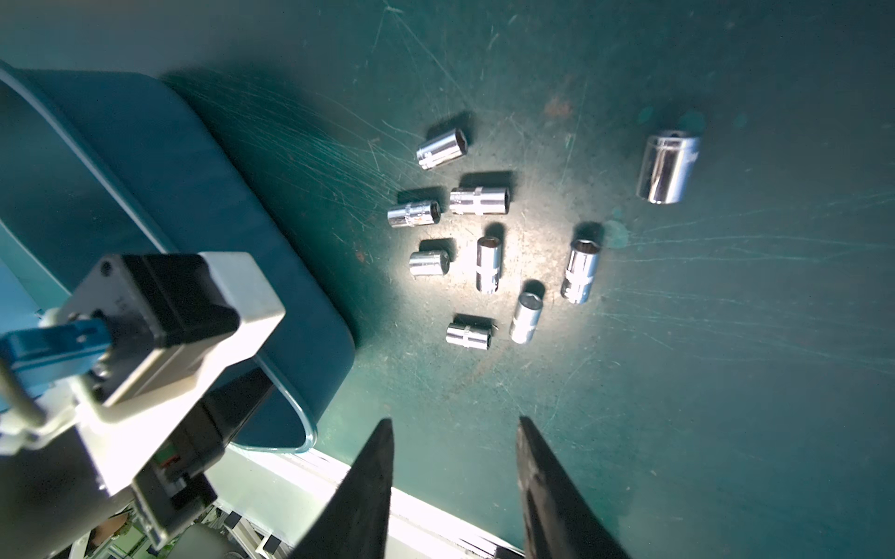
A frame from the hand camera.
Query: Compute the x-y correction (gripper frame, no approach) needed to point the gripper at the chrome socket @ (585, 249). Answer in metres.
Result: 0.06 metres right / 0.04 metres up.
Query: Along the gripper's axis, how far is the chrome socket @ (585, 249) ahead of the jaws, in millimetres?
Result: 61 millimetres.
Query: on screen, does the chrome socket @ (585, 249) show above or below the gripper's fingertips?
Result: Above.
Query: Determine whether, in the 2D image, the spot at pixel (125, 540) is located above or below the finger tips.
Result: Below.
